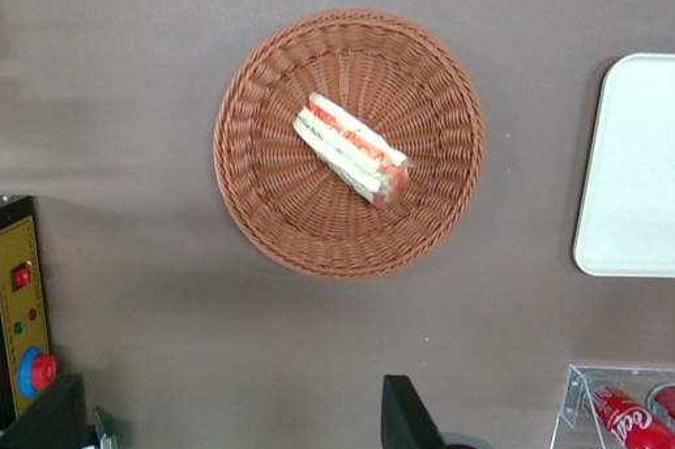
true width of the sandwich ... 0.05 meters
which nearer the sandwich vs the tray ... the sandwich
measured distance the sandwich at (353, 148) to the tray at (643, 161) ... 0.38 meters
